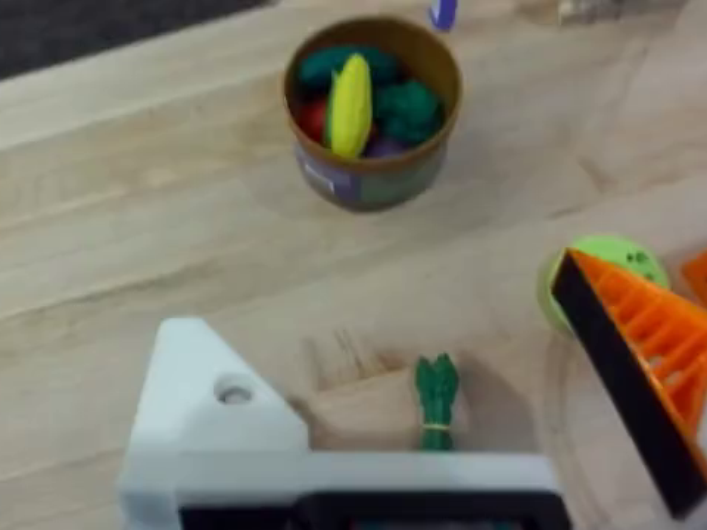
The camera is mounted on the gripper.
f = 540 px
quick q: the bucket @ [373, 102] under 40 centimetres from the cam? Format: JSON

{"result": false}

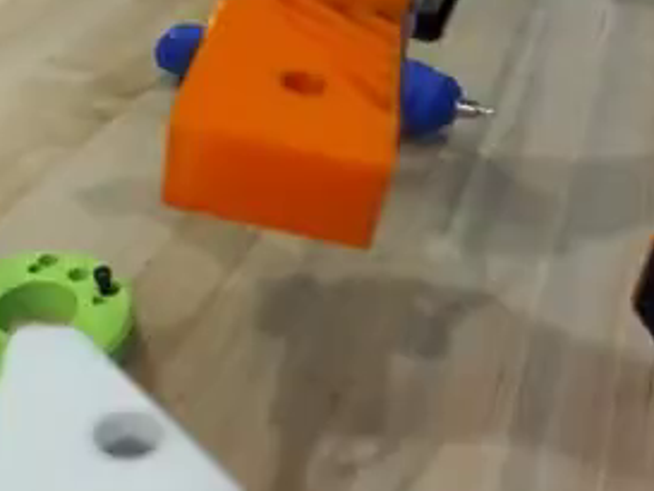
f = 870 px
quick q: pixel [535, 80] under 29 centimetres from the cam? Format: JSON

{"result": false}

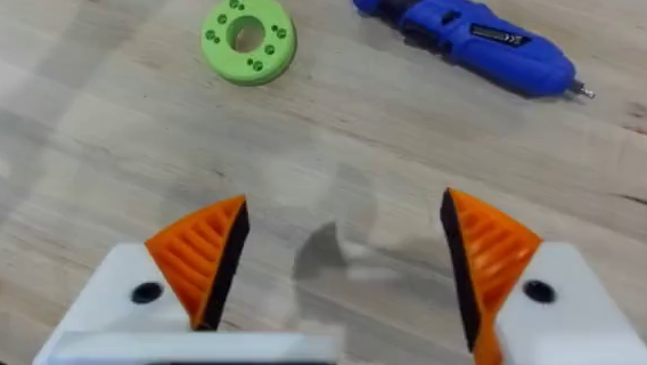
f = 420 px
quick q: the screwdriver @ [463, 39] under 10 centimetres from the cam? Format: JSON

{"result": false}

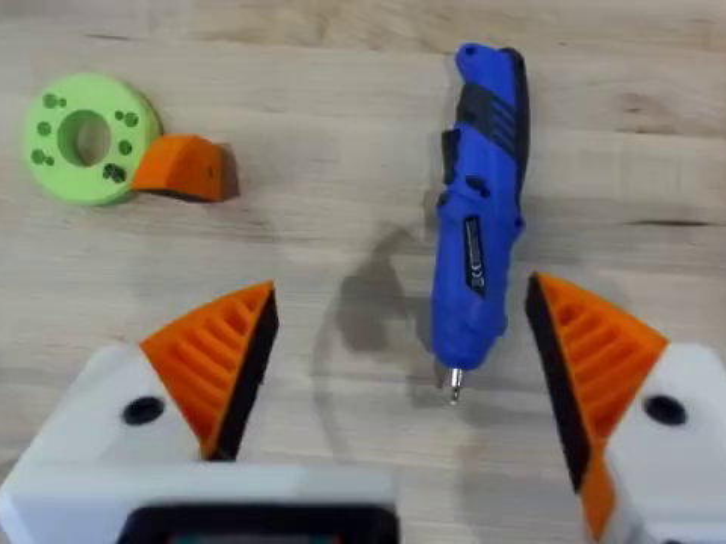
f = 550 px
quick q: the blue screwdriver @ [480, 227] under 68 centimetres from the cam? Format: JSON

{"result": true}

